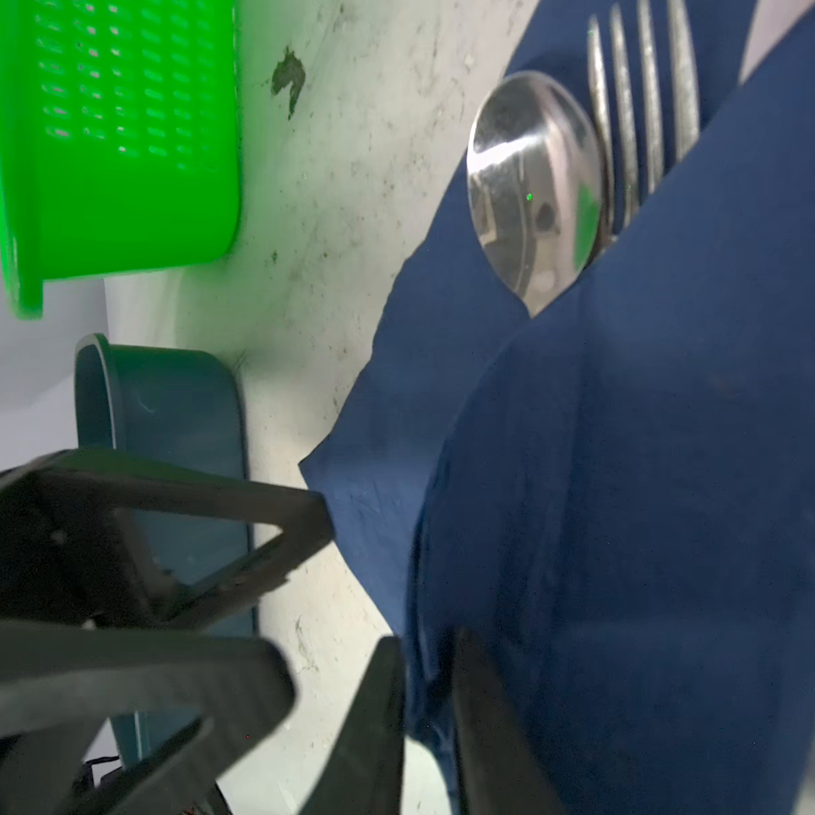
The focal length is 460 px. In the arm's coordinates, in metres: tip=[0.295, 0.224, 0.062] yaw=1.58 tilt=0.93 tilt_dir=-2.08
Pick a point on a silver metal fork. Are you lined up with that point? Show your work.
Silver metal fork: at (650, 109)
Going straight down, the gripper lands at: (542, 587)
Offset right in the image ≈ 0.028 m
Offset up in the image ≈ 0.104 m
Image right, in the arm's axes = (cos(yaw), sin(yaw)) = (cos(1.58), sin(1.58)) = (-0.009, 1.000)
Image up, in the arm's axes = (-sin(yaw), cos(yaw)) = (-1.000, -0.009)
Move = offset right * image right + offset up * image up = 0.028 * (-0.009, 1.000) + 0.104 * (-1.000, -0.009) = (-0.104, 0.027) m
Target = tip + move = (0.295, 0.224) + (-0.104, 0.027) = (0.191, 0.251) m
Length of the move = sqrt((-0.104)^2 + 0.027^2) = 0.107 m
Lined up (within 0.02 m)? 0.107 >= 0.02, so no
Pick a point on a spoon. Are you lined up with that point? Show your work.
Spoon: at (533, 142)
Going straight down, the gripper lands at: (542, 587)
Offset right in the image ≈ 0.008 m
Offset up in the image ≈ 0.101 m
Image right, in the arm's axes = (cos(yaw), sin(yaw)) = (cos(1.58), sin(1.58)) = (-0.009, 1.000)
Image up, in the arm's axes = (-sin(yaw), cos(yaw)) = (-1.000, -0.009)
Move = offset right * image right + offset up * image up = 0.008 * (-0.009, 1.000) + 0.101 * (-1.000, -0.009) = (-0.101, 0.007) m
Target = tip + move = (0.295, 0.224) + (-0.101, 0.007) = (0.194, 0.231) m
Length of the move = sqrt((-0.101)^2 + 0.007^2) = 0.101 m
Lined up (within 0.02 m)? 0.101 >= 0.02, so no
